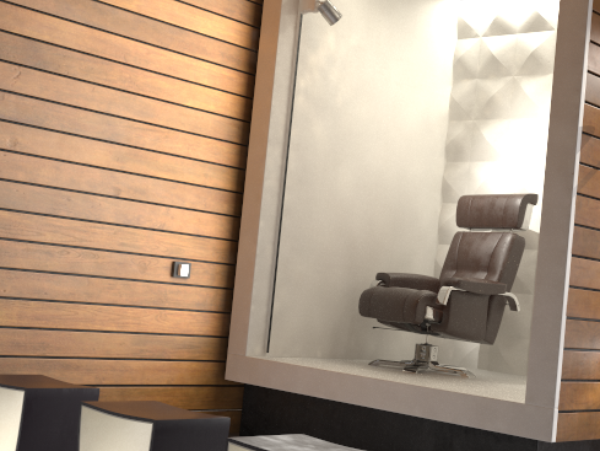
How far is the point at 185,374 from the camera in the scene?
5816 mm

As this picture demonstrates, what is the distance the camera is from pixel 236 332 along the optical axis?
19.5ft

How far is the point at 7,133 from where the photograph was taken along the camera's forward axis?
4962 mm

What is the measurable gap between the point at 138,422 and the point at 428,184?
3.51 meters

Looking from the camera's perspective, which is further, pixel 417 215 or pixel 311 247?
pixel 417 215

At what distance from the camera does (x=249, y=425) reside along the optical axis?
608 centimetres

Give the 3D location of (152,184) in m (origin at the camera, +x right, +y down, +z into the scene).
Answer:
(-0.76, -0.21, 5.60)

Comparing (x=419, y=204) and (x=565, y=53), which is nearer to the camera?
(x=565, y=53)

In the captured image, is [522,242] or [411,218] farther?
[411,218]

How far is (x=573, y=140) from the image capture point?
470 centimetres

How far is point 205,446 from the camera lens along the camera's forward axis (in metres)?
3.74

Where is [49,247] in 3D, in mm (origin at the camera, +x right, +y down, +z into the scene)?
(-1189, 105, 5148)

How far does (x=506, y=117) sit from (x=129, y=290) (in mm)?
2783

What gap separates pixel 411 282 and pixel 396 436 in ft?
4.17

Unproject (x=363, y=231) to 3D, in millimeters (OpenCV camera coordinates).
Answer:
(386, 37, 6591)

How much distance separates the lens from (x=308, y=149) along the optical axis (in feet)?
20.3

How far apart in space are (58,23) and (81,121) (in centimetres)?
47

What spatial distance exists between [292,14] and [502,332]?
92.9 inches

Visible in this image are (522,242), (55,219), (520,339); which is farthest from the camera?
(520,339)

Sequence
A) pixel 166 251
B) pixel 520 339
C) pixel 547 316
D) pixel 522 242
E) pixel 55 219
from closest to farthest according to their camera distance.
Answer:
1. pixel 547 316
2. pixel 55 219
3. pixel 166 251
4. pixel 522 242
5. pixel 520 339

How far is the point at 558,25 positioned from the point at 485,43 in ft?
7.54

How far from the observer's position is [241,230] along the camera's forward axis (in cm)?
601

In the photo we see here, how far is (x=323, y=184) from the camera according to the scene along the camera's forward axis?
6303mm
